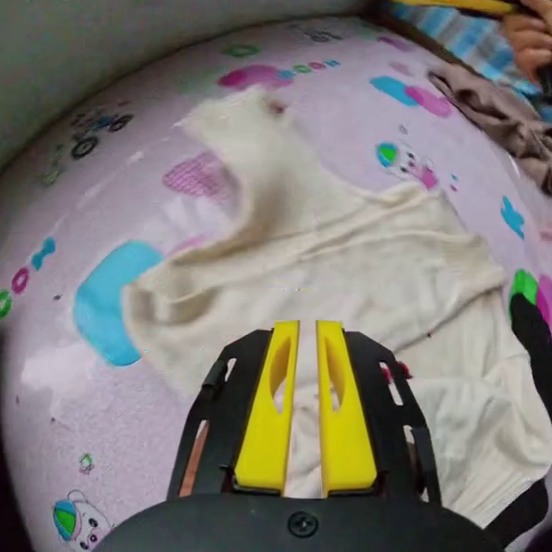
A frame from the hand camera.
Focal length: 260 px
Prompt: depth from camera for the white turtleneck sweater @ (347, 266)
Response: 25.6 cm

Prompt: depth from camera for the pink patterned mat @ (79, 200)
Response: 28.2 cm

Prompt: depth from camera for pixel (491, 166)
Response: 37.2 cm

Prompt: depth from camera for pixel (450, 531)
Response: 2.9 cm

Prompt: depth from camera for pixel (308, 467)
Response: 18.0 cm

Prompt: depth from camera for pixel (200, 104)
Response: 35.6 cm

